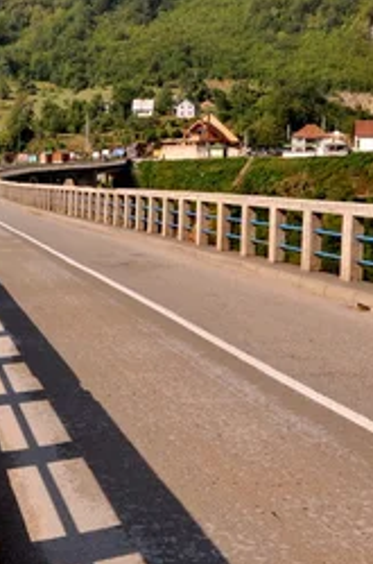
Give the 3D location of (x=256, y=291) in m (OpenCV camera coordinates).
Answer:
(1.09, 0.14, 16.83)

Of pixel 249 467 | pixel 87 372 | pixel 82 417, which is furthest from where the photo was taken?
pixel 87 372

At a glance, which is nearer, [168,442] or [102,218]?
[168,442]

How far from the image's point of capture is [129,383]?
31.2 feet

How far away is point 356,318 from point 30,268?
370 inches

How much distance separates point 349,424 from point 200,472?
169 cm

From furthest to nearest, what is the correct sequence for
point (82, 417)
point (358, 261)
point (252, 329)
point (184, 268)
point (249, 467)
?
point (184, 268)
point (358, 261)
point (252, 329)
point (82, 417)
point (249, 467)

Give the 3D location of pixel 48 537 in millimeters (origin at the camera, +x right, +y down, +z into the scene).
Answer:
(-721, 1336, 5556)

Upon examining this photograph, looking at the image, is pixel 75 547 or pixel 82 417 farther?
pixel 82 417

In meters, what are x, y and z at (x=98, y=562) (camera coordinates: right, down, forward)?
(-0.43, 1.36, 5.15)

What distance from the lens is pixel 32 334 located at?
12551 millimetres

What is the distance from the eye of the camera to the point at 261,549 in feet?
17.5

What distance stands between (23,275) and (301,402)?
12071 millimetres

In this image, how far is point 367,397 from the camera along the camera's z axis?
8908 millimetres

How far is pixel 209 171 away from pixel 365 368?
5347 centimetres

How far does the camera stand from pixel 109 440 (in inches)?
294

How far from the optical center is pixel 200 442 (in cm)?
740

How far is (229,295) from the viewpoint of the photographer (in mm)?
16216

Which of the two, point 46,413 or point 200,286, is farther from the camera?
point 200,286

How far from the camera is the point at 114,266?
2150cm

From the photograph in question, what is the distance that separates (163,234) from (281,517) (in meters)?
23.7

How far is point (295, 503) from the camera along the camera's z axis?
6.06 metres

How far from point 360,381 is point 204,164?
59.2 metres
